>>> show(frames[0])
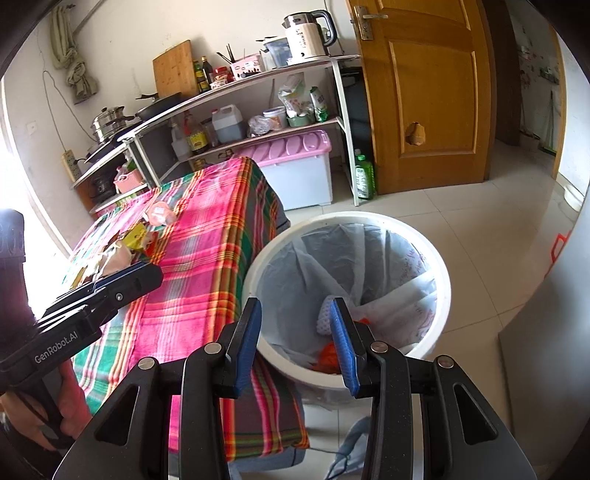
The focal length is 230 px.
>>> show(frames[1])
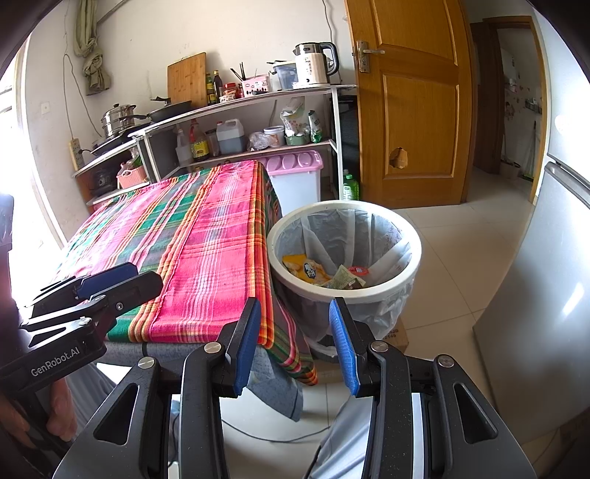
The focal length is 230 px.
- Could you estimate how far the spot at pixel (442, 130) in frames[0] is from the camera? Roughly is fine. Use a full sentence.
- Seen from the camera, the spot at pixel (442, 130) in frames[0] lies at a depth of 85 cm.
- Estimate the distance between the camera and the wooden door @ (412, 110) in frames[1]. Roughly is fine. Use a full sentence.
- From the look of it, the wooden door @ (412, 110) in frames[1] is 92 cm from the camera.
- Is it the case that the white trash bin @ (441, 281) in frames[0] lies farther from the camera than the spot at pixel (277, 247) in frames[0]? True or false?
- False
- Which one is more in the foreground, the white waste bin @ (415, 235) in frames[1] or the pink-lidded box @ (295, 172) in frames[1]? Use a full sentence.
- Looking at the white waste bin @ (415, 235) in frames[1] and the pink-lidded box @ (295, 172) in frames[1], what sits nearer the lens is the white waste bin.
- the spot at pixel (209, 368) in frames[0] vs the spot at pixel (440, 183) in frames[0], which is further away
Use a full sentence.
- Comparing the spot at pixel (440, 183) in frames[0] and the spot at pixel (209, 368) in frames[0], the more distant object is the spot at pixel (440, 183) in frames[0].
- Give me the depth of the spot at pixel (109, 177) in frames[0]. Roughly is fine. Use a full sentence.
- The depth of the spot at pixel (109, 177) in frames[0] is 107 cm.
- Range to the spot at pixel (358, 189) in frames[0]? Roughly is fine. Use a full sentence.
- The spot at pixel (358, 189) in frames[0] lies at roughly 109 cm from the camera.
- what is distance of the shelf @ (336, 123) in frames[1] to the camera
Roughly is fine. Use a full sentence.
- The shelf @ (336, 123) in frames[1] has a depth from the camera of 92 cm.
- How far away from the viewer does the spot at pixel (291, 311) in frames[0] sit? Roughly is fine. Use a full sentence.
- From the lens, the spot at pixel (291, 311) in frames[0] is about 35 cm away.
